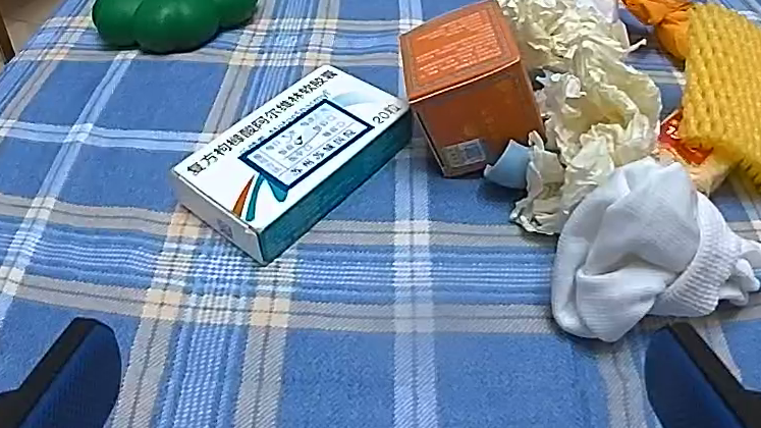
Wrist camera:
If someone slid the orange box near x=471, y=98 over to the green flower-shaped container near x=165, y=19, would it travel up or down in the frame?
A. down
B. up
B
Is the orange box near x=471, y=98 too wide to fit between gripper fingers opened all the way to 3.2 inches?
A. No
B. Yes
A
In terms of the image's left and right, which way does the orange box near x=471, y=98 go to reach the green flower-shaped container near x=165, y=19?
A. right
B. left
B
